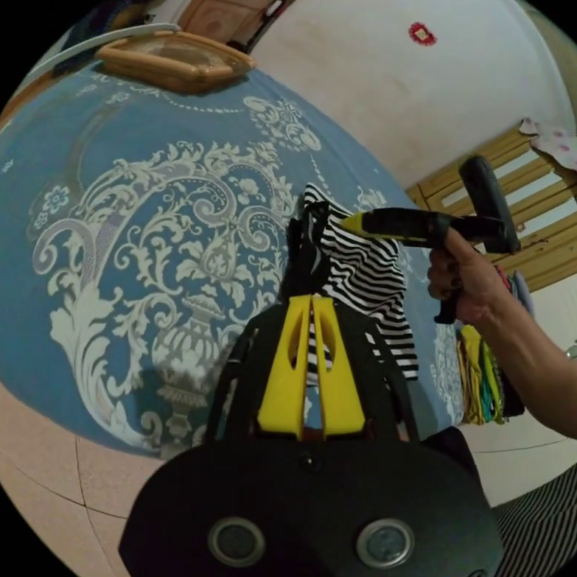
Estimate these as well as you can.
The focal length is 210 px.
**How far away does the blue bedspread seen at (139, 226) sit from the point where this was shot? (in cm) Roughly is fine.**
roughly 19 cm

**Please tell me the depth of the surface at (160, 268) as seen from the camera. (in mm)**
roughly 192 mm

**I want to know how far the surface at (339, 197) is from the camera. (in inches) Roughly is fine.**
roughly 18 in

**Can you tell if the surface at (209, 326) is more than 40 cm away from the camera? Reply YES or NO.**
NO

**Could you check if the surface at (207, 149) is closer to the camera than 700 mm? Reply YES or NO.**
YES

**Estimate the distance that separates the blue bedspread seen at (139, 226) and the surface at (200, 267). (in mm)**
roughly 86 mm

